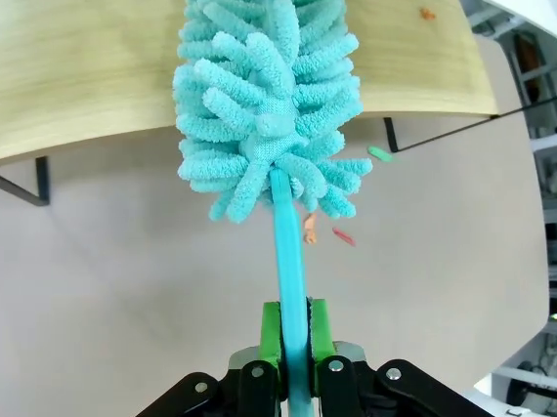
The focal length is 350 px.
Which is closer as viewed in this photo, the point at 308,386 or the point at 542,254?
the point at 308,386

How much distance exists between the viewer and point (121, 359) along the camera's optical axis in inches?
11.43

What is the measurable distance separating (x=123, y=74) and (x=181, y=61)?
31 millimetres

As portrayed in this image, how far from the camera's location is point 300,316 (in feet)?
0.40

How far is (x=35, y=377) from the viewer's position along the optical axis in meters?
0.25

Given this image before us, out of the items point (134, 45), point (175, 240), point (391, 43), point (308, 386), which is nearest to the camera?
point (308, 386)

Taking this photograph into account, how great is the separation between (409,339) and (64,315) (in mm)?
407

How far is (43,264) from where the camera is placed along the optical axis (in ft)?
0.89

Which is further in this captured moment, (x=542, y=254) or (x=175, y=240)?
(x=542, y=254)

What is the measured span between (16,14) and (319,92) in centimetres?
17.4

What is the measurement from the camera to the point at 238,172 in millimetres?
135

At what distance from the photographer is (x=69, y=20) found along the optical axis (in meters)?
0.15

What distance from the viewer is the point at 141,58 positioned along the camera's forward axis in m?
0.16

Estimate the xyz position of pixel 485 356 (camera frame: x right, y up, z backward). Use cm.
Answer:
(35.4, -24.9, -49.5)

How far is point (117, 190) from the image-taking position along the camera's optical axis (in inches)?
11.94

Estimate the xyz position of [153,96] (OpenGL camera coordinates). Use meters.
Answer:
(-0.063, 0.057, -0.166)

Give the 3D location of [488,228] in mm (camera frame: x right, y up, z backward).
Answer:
(341, -29, -507)

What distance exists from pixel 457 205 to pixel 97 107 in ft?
1.57

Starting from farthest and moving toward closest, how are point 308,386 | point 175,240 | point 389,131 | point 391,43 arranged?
point 389,131 > point 175,240 > point 391,43 > point 308,386

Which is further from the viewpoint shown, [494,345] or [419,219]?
[494,345]

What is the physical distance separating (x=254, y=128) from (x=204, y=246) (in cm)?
22.4

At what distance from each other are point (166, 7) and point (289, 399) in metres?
0.20

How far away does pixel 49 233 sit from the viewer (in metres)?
0.27
